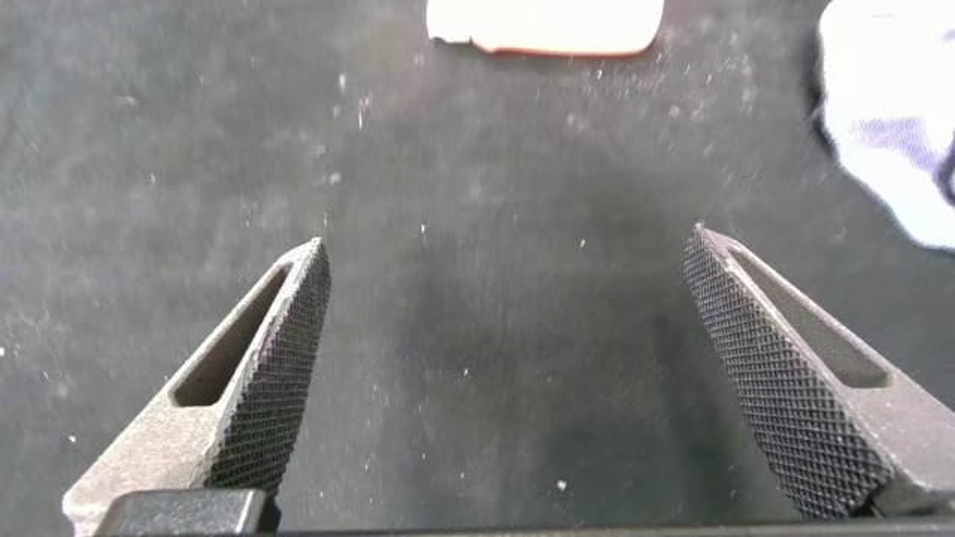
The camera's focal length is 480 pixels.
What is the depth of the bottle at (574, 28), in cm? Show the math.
True size ≈ 11.7 cm
Edges: (427, 28), (657, 28)
Apparent size = 657 − 427 = 230 px
Distance from the camera = focal length × true size / apparent size = 480 × 11.7 / 230 = 24.4 cm
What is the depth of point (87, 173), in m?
0.233
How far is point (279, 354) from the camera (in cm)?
9.2
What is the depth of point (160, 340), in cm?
20.2
